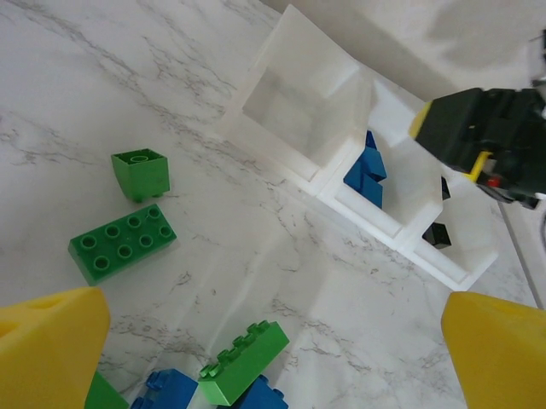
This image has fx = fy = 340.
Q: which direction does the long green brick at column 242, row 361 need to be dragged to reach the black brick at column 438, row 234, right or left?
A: right
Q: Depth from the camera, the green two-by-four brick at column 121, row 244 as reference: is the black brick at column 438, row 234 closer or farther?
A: farther
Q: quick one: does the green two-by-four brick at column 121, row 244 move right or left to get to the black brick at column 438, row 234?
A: right
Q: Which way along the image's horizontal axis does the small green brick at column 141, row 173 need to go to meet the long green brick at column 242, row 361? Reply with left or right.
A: right
